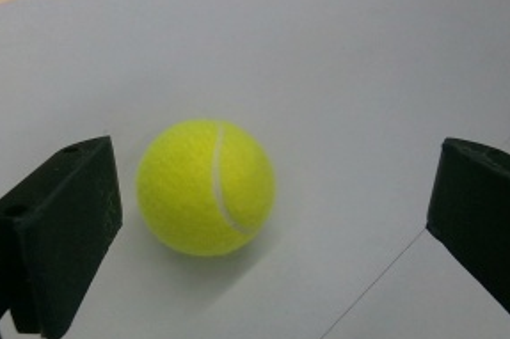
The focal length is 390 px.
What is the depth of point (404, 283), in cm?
22.0
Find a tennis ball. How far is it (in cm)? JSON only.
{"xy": [205, 189], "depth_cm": 15.9}
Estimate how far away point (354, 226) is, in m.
0.231
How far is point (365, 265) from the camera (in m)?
0.220
